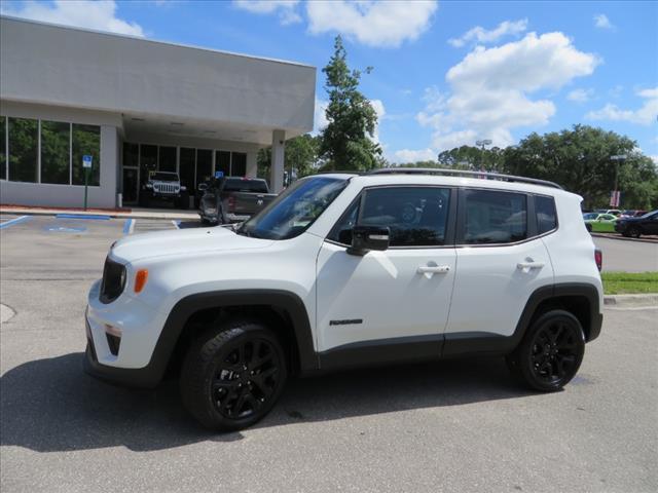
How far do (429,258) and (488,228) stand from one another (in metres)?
0.70

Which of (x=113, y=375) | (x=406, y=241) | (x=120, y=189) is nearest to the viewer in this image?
(x=113, y=375)

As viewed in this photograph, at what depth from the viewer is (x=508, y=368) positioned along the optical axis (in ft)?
15.7

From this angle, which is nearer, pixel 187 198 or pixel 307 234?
pixel 307 234

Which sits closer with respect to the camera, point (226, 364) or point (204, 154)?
point (226, 364)

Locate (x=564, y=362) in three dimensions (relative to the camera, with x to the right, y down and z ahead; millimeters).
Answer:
(2126, 1042, 4734)

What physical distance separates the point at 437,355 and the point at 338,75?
31.2m

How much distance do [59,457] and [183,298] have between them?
122 cm

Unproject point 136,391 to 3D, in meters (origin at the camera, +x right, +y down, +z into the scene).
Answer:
(-1.56, 1.18, 4.25)

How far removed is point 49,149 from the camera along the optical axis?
75.3 ft

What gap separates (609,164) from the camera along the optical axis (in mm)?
60406

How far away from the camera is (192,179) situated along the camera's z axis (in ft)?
108

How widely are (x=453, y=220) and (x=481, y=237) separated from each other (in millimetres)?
309

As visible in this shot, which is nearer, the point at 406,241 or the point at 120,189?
the point at 406,241

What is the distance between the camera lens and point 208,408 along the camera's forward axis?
3469mm

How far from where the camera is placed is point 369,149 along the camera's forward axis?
32969mm

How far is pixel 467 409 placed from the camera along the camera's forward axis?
13.9 ft

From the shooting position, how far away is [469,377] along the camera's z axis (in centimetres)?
498

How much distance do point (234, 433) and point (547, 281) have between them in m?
2.85

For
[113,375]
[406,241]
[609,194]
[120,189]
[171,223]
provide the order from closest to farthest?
[113,375], [406,241], [171,223], [120,189], [609,194]

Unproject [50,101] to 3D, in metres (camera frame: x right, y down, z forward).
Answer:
(-11.53, -6.03, 21.78)

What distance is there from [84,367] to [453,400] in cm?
289

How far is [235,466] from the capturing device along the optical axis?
3.21m
